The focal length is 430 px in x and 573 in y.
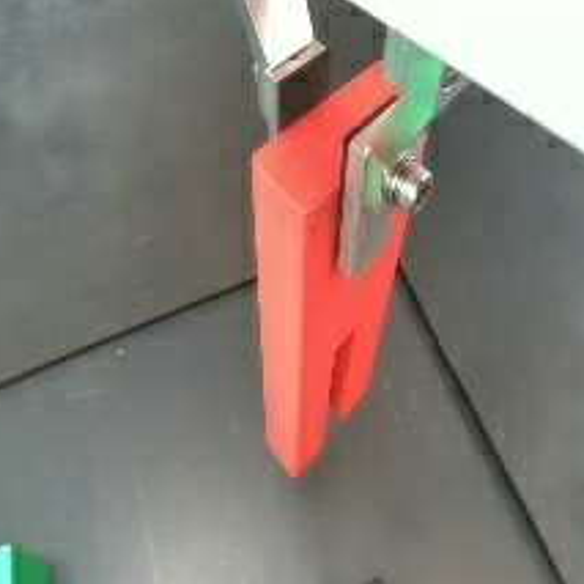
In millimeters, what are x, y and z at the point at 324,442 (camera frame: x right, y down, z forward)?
(25, 86, 325)

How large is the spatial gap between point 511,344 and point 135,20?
331 mm

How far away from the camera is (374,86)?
0.475 ft

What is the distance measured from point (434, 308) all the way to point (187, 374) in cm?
20.8

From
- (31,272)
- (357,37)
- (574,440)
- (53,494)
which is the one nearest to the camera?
(574,440)

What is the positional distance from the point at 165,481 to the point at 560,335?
0.958 ft

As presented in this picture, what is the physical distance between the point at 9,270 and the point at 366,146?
1.024ft

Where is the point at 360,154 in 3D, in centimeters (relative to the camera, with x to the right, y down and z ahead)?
(1.8, -2.7, 11.2)

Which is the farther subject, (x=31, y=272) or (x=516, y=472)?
(x=31, y=272)

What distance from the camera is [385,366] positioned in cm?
35.3

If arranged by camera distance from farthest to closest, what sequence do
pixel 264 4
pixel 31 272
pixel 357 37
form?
pixel 357 37 > pixel 31 272 > pixel 264 4

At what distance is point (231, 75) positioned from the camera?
34.4 cm

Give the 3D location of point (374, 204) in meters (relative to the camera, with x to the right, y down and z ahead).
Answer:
(0.023, -0.018, 0.118)

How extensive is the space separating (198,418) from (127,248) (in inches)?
4.56

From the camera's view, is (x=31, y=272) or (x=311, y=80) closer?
(x=311, y=80)

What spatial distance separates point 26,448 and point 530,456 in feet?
1.209

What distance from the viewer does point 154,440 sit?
32.3cm

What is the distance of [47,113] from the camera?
12.29 inches

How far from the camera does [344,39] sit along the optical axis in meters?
0.391

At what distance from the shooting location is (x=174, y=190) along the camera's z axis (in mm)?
346

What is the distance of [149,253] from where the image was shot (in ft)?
1.145

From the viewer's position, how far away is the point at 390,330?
0.367 metres

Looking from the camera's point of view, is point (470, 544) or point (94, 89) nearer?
point (470, 544)
